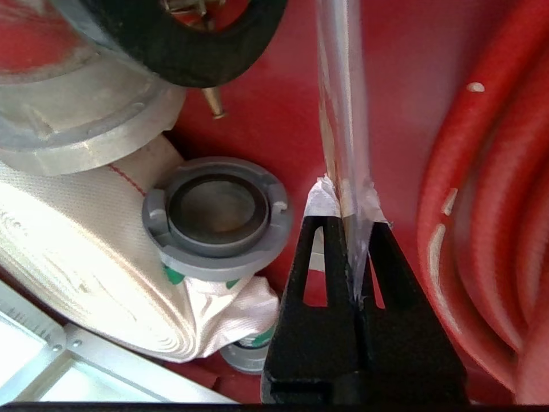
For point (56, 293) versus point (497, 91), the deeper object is point (56, 293).
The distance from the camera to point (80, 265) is 31.2cm.
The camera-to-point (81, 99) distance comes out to 18.2cm.
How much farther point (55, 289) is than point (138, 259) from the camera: 11.6cm.
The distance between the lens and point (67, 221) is 24.9cm.
